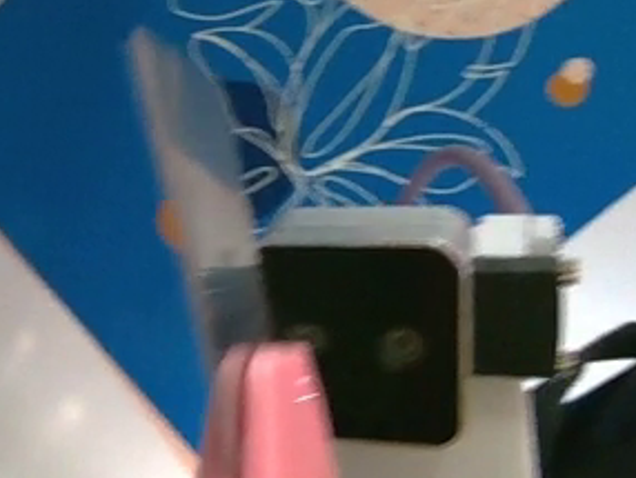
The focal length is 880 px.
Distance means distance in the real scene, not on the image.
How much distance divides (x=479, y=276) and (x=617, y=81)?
519 mm

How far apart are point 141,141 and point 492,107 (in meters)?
0.260

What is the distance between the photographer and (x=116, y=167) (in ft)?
2.219

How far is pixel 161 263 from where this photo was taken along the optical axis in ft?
2.241

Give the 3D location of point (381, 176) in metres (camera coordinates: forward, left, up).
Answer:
(0.661, -0.045, 0.045)

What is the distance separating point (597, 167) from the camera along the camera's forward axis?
2.123 ft

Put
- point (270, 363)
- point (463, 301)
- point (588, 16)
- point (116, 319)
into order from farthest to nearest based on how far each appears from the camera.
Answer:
point (116, 319) → point (588, 16) → point (463, 301) → point (270, 363)

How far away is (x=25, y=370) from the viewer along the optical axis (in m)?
0.706

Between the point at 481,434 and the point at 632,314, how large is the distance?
1.736 feet

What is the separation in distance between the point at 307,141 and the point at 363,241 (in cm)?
50.3

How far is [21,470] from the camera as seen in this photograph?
72.0cm

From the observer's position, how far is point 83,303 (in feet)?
2.275

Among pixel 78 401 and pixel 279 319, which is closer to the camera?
pixel 279 319

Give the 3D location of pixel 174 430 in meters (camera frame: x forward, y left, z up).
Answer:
(0.700, 0.117, -0.157)

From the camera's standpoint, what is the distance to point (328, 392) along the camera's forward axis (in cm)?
17.3

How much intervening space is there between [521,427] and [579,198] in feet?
1.656

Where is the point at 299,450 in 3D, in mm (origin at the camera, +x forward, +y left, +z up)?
(79, 2, -19)

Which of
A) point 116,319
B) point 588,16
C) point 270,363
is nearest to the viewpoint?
point 270,363

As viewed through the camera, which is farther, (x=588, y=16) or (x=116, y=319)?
(x=116, y=319)

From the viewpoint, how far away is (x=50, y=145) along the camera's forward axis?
679 mm

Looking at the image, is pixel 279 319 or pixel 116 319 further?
pixel 116 319

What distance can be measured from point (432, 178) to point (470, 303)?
48.8 cm

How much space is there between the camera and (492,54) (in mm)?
643
